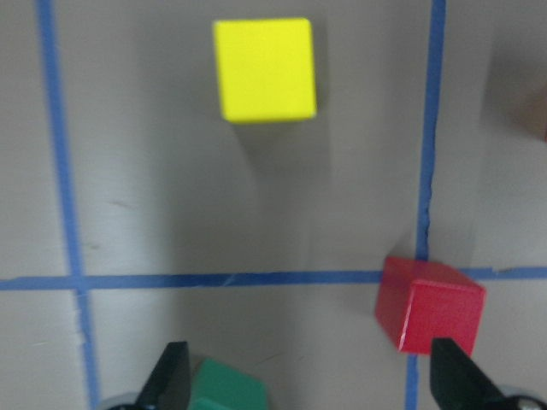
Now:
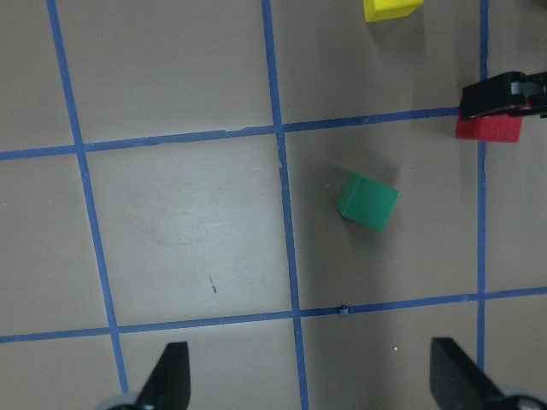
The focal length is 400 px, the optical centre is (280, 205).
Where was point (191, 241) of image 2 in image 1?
out of view
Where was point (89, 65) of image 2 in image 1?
out of view
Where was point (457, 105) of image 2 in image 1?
[379, 269]
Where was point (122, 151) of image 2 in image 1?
out of view
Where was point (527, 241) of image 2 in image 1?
out of view
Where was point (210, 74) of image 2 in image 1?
out of view
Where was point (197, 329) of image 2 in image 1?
out of view
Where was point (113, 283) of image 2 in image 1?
out of view
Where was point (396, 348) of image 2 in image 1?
out of view
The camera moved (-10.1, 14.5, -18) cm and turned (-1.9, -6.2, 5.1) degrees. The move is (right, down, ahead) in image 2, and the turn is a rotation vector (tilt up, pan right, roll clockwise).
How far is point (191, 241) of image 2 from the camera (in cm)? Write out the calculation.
Match in image 1: out of view, so can't triangulate
Depth ≈ 49.8 cm
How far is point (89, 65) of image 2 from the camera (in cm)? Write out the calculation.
Match in image 1: out of view, so can't triangulate
Depth ≈ 44.9 cm
